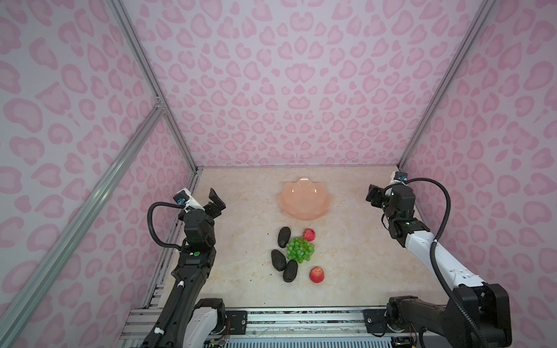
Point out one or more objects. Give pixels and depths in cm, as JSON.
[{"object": "green fake grape bunch", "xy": [298, 249], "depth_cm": 86.0}, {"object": "pink scalloped fruit bowl", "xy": [303, 199], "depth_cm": 105.3}]
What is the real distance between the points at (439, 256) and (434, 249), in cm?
1.7
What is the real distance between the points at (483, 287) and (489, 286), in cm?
1.1
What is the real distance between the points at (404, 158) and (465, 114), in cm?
39.3
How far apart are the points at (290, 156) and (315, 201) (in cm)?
31.2
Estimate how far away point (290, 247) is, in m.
0.86
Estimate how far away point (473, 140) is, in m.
0.80
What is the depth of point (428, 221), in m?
1.05
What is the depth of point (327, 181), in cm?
117.3
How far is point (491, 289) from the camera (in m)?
0.41
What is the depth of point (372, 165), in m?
1.26
